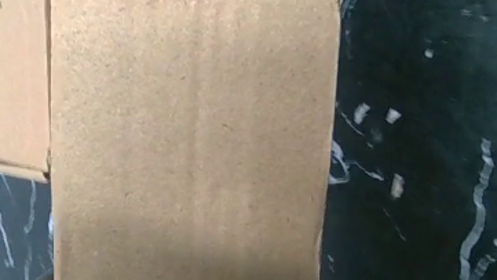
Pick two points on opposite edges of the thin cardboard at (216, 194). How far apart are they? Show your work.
Physical size ≈ 4.8 cm
Opposite edges: (54, 194), (324, 194)
Size in the image = 324 - 54 = 270 px
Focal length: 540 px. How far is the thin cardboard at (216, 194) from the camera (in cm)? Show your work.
Depth = focal length * physical size / size in the image = 540 * 4.8 / 270 = 9.6 cm
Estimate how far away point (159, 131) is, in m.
0.095
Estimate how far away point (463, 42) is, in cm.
16.1
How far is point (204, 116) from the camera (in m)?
0.093
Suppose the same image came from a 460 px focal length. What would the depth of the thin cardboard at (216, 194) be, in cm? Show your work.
Depth = focal length * physical size / size in the image = 460 * 4.8 / 270 = 8.2 cm
